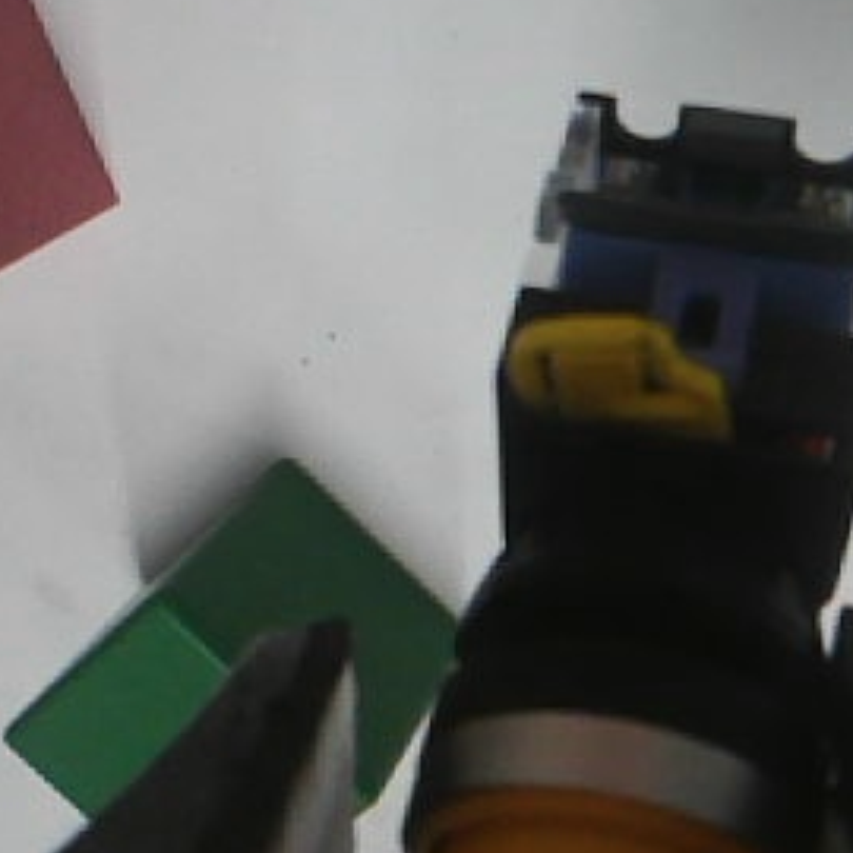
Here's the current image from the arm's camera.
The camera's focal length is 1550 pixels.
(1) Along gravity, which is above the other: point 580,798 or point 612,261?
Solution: point 580,798
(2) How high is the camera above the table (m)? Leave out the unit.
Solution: 0.231
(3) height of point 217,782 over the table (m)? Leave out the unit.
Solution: 0.165
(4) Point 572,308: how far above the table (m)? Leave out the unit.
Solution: 0.124
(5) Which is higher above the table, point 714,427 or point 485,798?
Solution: point 485,798
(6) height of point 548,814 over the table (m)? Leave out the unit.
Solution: 0.156
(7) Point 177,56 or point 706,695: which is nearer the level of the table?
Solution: point 177,56
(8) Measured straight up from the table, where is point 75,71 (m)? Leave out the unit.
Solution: 0.000
